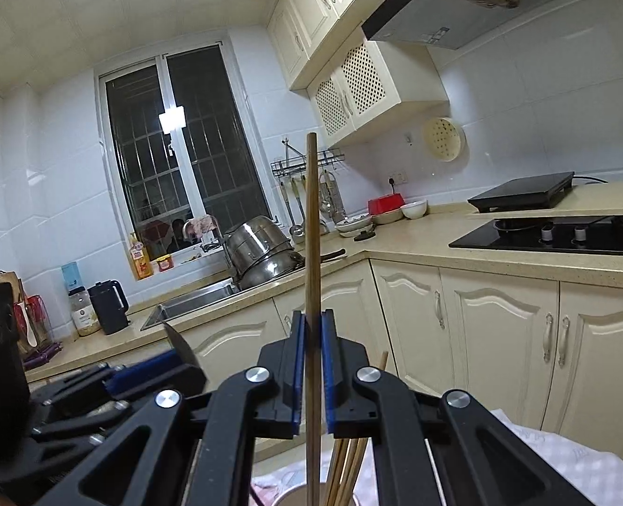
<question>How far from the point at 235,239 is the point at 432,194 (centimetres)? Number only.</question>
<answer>107</answer>
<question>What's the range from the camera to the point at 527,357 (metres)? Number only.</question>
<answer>0.57</answer>
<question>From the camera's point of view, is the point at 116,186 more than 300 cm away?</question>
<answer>No.</answer>
